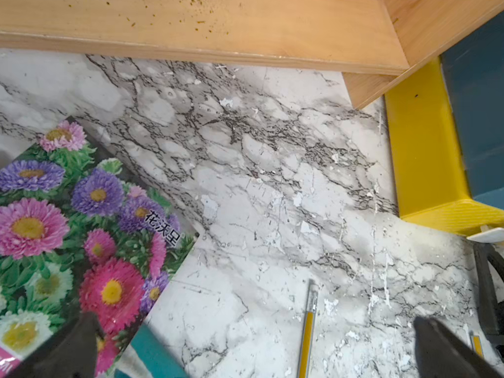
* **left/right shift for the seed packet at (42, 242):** Left 0.11 m.
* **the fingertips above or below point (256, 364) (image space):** Above.
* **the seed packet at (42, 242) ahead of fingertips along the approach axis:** 0.07 m.
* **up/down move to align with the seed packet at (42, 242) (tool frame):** Down 0.04 m.
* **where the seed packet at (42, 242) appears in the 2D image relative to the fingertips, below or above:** Above.
